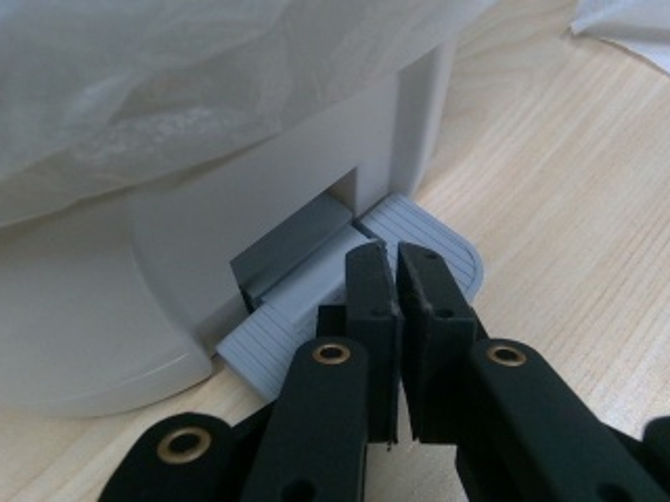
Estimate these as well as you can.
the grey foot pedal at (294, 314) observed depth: 10.9 centimeters
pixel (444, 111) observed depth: 18.1 centimeters
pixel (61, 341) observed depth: 8.0 centimeters
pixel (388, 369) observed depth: 7.6 centimeters
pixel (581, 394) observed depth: 11.1 centimeters
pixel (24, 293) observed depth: 6.6 centimeters
